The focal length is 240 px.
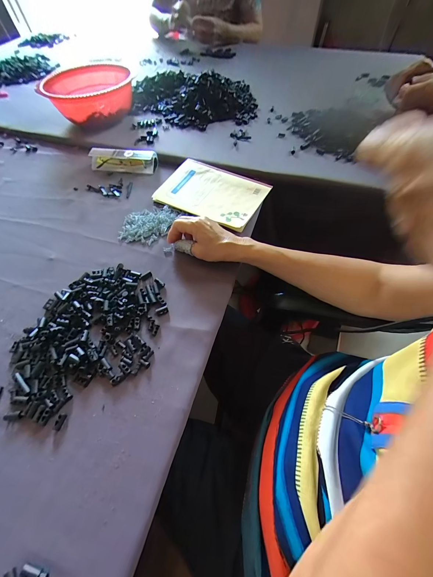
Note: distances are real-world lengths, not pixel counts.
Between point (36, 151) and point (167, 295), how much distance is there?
62.9cm

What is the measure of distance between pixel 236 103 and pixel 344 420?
30.79 inches

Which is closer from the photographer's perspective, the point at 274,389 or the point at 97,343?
the point at 97,343

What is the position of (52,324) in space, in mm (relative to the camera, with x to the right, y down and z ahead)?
(-238, 52, 348)

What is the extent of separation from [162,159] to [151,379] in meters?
0.514

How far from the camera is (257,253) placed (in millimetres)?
373

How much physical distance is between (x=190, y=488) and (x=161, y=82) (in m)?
1.033

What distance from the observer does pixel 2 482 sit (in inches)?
10.21

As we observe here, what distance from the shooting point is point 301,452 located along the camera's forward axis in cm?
25.0

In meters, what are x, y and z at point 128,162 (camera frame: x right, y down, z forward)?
(-0.207, -0.296, 0.564)

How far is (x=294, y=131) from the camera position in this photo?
1.979 feet

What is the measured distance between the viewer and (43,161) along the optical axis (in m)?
0.619

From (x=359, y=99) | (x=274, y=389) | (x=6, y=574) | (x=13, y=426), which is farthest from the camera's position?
(x=359, y=99)

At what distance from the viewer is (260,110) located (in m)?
0.680

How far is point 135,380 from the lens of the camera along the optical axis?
31.1 cm

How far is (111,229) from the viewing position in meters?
0.467

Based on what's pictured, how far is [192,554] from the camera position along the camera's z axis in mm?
314

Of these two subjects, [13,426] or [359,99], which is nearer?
[13,426]

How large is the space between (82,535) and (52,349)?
0.206m

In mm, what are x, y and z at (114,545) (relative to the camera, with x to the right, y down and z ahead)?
(-98, 246, 229)

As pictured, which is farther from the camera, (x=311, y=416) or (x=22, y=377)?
(x=22, y=377)

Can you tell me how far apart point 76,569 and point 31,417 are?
157 mm

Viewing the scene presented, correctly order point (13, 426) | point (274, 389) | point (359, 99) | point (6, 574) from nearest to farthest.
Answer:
point (6, 574)
point (13, 426)
point (274, 389)
point (359, 99)
